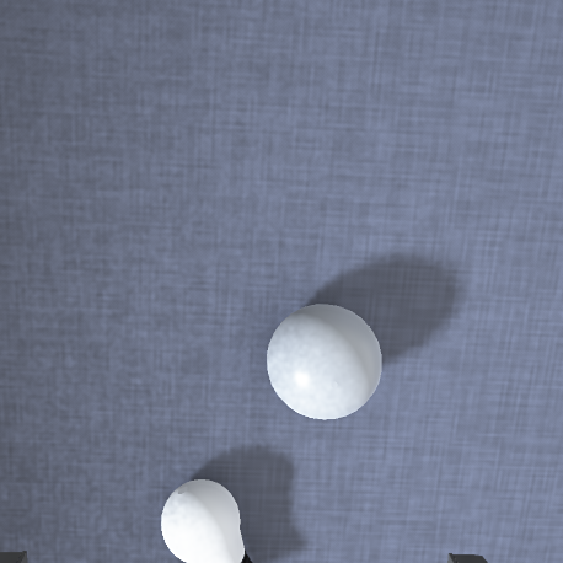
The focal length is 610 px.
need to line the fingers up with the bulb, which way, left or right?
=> left
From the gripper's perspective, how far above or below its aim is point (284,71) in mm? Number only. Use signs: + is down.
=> -118
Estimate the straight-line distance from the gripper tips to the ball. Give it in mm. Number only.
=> 152
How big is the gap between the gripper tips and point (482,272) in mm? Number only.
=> 242
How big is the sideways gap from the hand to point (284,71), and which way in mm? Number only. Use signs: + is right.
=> 22
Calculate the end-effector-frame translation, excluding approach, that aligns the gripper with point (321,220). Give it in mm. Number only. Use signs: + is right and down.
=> 43, -45
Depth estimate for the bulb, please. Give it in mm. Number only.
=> 308
